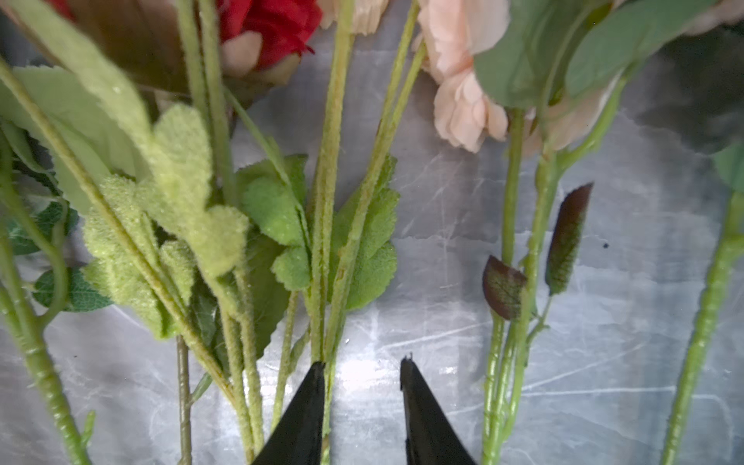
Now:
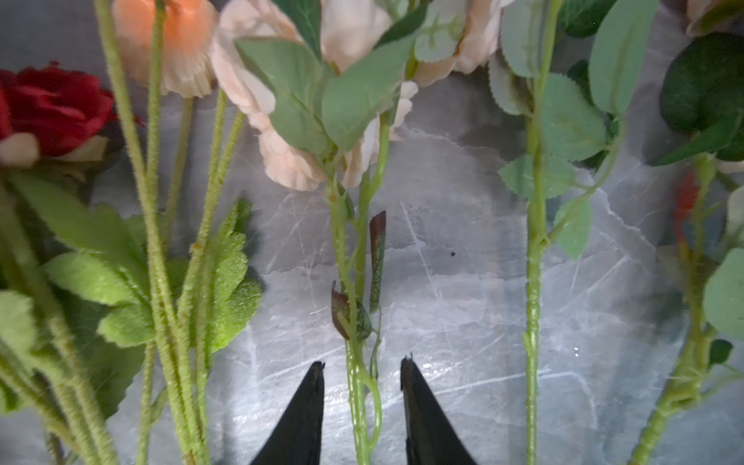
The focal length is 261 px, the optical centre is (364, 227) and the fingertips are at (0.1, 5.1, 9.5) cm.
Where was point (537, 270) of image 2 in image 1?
[724, 276]
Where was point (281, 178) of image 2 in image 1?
[458, 131]
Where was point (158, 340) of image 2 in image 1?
[313, 288]
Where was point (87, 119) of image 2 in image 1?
[299, 31]
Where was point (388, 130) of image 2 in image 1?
[622, 86]
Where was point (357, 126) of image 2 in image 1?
[606, 73]
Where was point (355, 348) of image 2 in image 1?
[518, 330]
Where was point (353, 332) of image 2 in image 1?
[526, 313]
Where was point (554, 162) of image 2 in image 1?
out of view
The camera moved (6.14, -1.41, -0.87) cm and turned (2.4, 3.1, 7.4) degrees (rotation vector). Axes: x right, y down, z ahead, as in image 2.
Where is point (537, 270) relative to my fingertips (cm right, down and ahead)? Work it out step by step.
Match in image 1: (724, 276)
Lens distortion: small
Without the rotation = (724, 276) rotated by (-2.4, -3.1, -7.4) degrees = (691, 241)
Disparity in x = 691 − 537 = 154 px
Pixels from centre = 691 − 364 = 327 px
Depth = (focal length × move right − pixels from centre × move ahead) / disparity = (261 × 6.14 − 327 × (-0.87)) / 154 = (1602.54 − (-284.49)) / 154 = 1887.03 / 154 = 12.3 cm
Right of the camera = (x − centre x) × depth / focal length = (537 − 364) × 12.3 / 261 = 8.2 cm
Down from the camera = (y − centre y) × depth / focal length = (270 − 227) × 12.3 / 261 = 2.0 cm
From the fingertips = (right, down, depth) − fingertips = (8.2, 2.0, 12.3) − (0.1, 5.1, 9.5) = (8.1, -3.1, 2.8) cm
Would the fingertips close on that exact spot? no
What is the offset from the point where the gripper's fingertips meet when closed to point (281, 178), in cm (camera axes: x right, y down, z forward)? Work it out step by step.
Match in image 1: (458, 131)
Lens distortion: small
Without the rotation = (458, 131) rotated by (-2.4, -3.1, -7.4) degrees = (429, 135)
Disparity in x = 429 − 281 = 148 px
Pixels from centre = 429 − 364 = 65 px
Depth = (focal length × move right − pixels from centre × move ahead) / disparity = (261 × 6.14 − 65 × (-0.87)) / 148 = (1602.54 − (-56.55)) / 148 = 1659.09 / 148 = 11.2 cm
Right of the camera = (x − centre x) × depth / focal length = (281 − 364) × 11.2 / 261 = -3.6 cm
Down from the camera = (y − centre y) × depth / focal length = (178 − 227) × 11.2 / 261 = -2.1 cm
From the fingertips = (right, down, depth) − fingertips = (-3.6, -2.1, 11.2) − (0.1, 5.1, 9.5) = (-3.7, -7.2, 1.7) cm
Would the fingertips close on that exact spot? no
